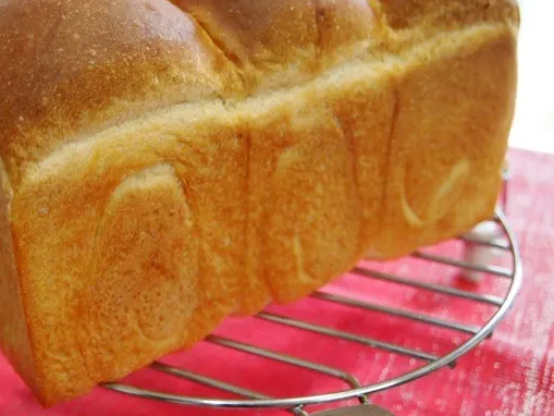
The circular cooling rack rim near (351, 379) and the loaf of bread near (205, 134) are 0.103 m apart.
